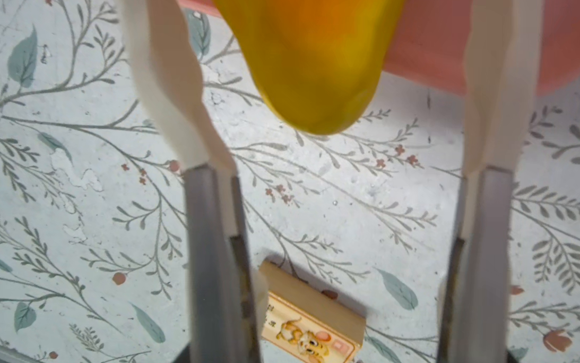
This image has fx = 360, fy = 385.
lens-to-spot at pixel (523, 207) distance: 5.3 inches
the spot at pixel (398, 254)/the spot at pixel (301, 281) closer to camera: The spot at pixel (398, 254)
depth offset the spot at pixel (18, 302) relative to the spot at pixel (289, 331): 3.6 inches
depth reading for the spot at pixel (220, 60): 5.9 inches
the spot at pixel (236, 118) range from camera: 6.3 inches
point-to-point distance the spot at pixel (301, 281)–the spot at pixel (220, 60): 4.2 inches
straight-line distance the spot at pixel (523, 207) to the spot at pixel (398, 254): 2.3 inches
